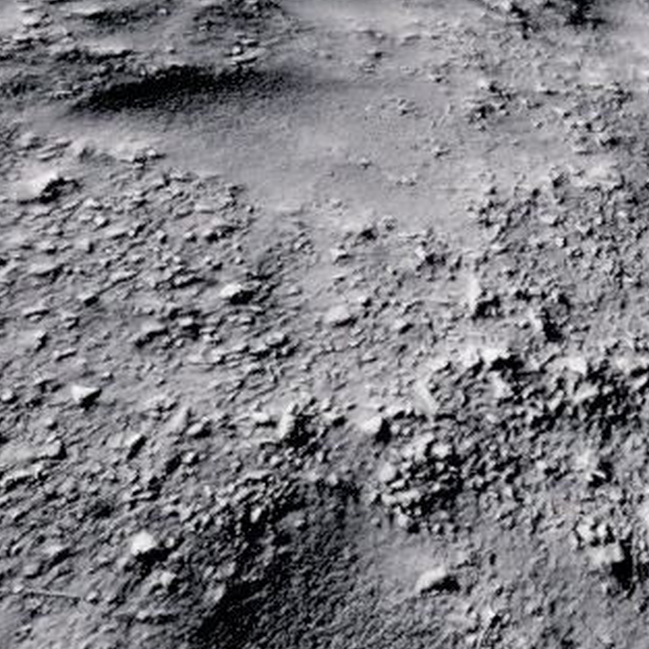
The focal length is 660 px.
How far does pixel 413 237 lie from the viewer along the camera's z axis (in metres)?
2.64

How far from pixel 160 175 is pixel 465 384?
1.43 meters

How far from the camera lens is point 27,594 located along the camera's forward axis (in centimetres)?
139

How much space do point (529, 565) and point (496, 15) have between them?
3924 millimetres

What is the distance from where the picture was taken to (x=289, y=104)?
324 cm

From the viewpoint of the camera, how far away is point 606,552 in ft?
5.64

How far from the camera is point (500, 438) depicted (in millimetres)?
1955

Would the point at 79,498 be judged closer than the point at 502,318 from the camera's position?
Yes

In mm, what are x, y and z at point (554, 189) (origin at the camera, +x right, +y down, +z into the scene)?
(1027, -577, 3092)

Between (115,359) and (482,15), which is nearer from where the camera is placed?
(115,359)

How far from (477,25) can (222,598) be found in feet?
13.0

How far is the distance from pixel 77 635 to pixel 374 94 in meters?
2.87

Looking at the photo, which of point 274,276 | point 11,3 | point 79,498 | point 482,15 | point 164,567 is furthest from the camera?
point 482,15

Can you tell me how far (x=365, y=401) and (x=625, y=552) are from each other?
822mm

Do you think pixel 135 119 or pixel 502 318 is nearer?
pixel 502 318

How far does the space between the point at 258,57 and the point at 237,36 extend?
23 centimetres

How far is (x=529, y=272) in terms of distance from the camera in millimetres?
2600

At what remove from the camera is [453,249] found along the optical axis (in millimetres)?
2626

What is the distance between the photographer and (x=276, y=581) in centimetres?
151

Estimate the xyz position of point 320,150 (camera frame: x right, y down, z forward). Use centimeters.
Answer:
(-2, -73, 299)

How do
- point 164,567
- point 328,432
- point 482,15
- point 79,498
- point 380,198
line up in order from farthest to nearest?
point 482,15 → point 380,198 → point 328,432 → point 79,498 → point 164,567

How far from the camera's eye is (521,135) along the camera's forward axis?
3.41m

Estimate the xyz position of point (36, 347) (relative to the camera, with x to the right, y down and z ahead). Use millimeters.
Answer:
(-837, 76, 1924)
